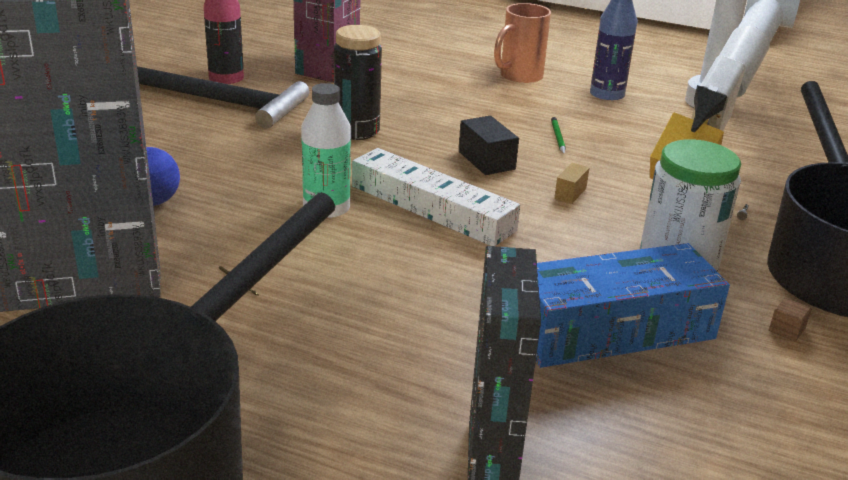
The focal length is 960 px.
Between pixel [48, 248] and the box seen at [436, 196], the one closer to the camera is pixel [48, 248].
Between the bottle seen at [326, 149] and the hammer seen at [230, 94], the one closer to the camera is the bottle.
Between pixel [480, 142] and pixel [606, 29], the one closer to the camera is pixel [480, 142].
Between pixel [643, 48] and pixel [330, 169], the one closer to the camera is pixel [330, 169].
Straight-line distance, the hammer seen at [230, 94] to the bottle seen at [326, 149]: 34.3cm.
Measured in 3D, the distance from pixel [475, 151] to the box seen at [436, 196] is 15.4cm.
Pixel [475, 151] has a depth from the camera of 121.2cm.
